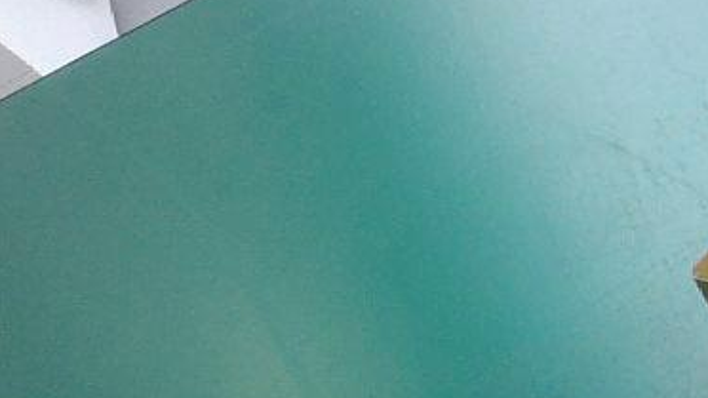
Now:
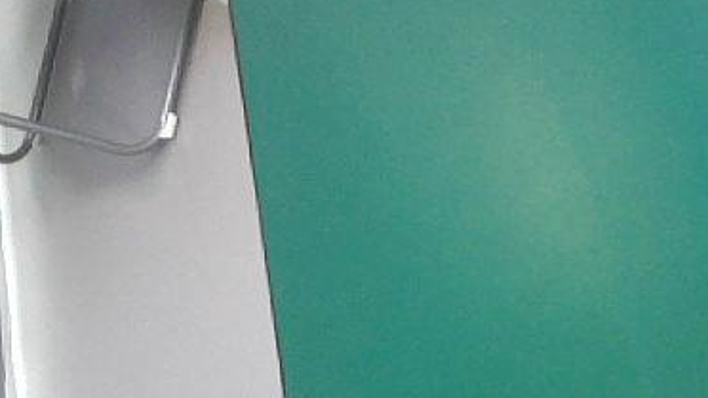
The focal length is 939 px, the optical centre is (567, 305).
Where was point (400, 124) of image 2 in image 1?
[126, 375]
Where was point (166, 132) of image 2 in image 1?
out of view
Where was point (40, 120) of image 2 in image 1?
out of view
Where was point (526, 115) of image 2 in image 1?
[249, 360]
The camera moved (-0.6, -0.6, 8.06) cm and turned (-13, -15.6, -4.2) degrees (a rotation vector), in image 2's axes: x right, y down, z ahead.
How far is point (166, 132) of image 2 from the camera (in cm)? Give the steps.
In image 1: out of view, so can't triangulate
Depth by eye ≈ 163.0 cm
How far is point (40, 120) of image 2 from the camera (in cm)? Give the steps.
In image 1: out of view, so can't triangulate
Depth by eye ≈ 178.8 cm
